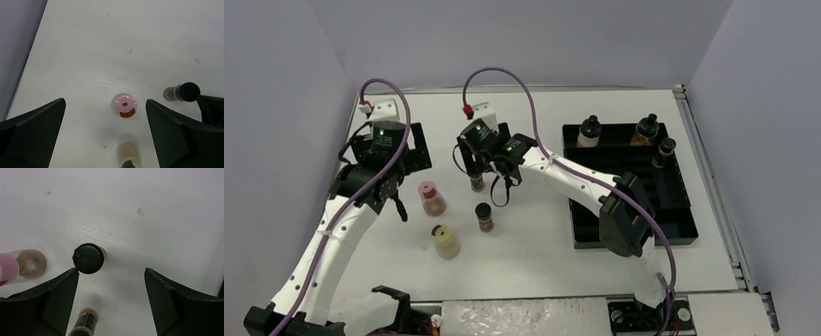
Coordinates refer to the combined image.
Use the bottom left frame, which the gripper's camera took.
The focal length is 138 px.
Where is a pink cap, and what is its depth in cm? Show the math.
Position in the image: (7, 269)
Edges: (9, 254), (9, 283)
Span in pixels = 283 - 254 = 29 px
Real span: about 4.2 cm
Depth = focal length * real span / span in pixels = 138 * 4.2 / 29 = 20.0 cm
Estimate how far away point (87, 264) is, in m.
0.177
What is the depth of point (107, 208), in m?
0.281
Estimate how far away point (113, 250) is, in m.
0.282
